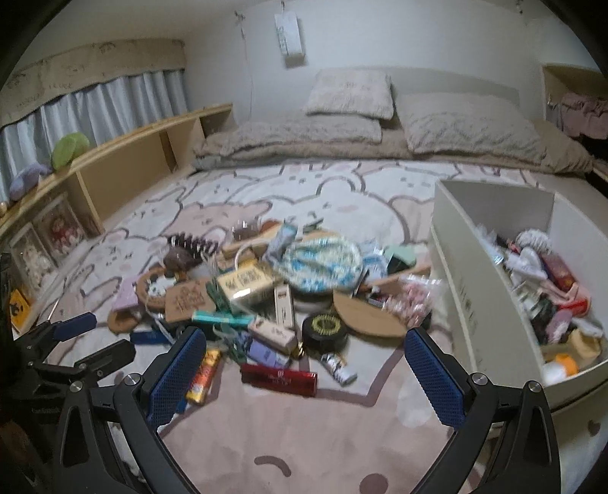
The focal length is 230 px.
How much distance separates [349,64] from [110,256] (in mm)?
1322

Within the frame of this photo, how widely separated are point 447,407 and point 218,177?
3.146 ft

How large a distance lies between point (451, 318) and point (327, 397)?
0.158 meters

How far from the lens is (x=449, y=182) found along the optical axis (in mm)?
282

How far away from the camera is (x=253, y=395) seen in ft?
0.681

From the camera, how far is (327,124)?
821 mm

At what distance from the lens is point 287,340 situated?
0.228m

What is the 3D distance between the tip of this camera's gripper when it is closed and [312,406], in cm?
11.7

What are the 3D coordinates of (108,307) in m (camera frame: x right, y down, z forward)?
(-0.378, 0.089, 0.324)

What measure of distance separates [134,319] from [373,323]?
1.156ft

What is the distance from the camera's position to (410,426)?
152 millimetres

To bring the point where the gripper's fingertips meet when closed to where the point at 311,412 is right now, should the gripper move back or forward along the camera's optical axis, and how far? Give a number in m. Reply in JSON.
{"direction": "forward", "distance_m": 0.057}

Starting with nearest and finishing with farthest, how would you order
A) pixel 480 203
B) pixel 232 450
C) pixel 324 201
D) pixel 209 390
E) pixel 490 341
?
pixel 490 341 → pixel 232 450 → pixel 209 390 → pixel 480 203 → pixel 324 201

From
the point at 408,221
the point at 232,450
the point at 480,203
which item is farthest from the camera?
the point at 408,221

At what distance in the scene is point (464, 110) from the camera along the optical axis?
64.2 centimetres

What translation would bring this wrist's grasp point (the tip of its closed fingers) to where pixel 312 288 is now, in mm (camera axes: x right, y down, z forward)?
(6, -4, 151)

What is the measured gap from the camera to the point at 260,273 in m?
0.298

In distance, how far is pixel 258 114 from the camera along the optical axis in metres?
1.177

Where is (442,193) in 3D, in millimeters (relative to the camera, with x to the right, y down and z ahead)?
(176, -87, 257)

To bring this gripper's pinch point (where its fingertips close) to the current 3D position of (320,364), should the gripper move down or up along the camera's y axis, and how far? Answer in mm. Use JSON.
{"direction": "down", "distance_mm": 71}

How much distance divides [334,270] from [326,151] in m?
0.675

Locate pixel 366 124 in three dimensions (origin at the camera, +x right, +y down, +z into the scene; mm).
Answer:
(239, -551, 804)

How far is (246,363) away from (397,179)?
1.923 feet

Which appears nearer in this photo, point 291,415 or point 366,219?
point 291,415

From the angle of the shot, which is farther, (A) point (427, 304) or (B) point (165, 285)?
(B) point (165, 285)

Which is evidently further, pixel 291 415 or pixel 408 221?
pixel 408 221

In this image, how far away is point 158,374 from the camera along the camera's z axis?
66 millimetres
